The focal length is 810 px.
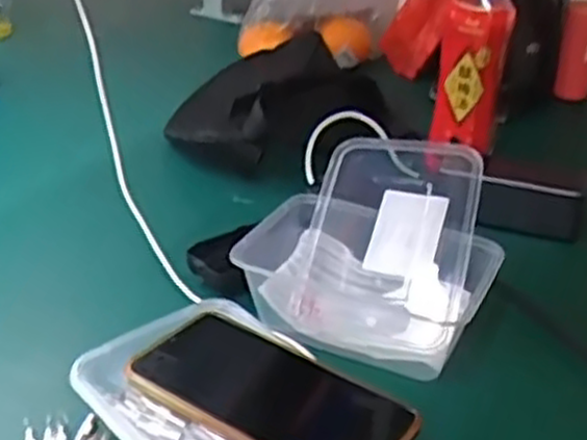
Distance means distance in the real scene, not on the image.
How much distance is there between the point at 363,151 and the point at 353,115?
128mm

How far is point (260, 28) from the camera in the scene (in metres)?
1.07

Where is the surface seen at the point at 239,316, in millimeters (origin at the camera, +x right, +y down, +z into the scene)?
(-34, 64, 535)

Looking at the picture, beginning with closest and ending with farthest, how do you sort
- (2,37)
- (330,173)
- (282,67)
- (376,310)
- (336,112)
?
1. (376,310)
2. (330,173)
3. (336,112)
4. (282,67)
5. (2,37)

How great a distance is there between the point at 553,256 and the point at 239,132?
0.32 metres

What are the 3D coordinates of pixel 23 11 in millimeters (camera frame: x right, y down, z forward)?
(-385, -299, 1224)

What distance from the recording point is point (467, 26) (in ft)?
2.52

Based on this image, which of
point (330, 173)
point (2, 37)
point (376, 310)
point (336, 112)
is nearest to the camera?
point (376, 310)

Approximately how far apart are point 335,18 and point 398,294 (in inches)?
25.38

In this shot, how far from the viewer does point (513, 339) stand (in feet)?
1.87

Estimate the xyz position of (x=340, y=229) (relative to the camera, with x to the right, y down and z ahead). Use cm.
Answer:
(3.8, 0.7, 63.4)

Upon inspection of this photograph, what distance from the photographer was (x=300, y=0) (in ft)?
3.41

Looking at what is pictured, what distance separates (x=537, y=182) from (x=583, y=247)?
0.08 metres

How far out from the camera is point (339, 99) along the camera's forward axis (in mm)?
789

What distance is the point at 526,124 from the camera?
99.7 cm

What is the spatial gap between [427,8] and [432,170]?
0.41 metres

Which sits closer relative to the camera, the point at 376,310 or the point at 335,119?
the point at 376,310

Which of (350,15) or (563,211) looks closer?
(563,211)

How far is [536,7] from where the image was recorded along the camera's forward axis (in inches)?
38.29

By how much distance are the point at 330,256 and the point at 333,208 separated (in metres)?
0.04

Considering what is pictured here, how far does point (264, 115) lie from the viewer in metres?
0.77

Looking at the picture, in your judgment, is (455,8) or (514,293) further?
(455,8)

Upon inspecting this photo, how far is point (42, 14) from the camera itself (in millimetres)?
1230
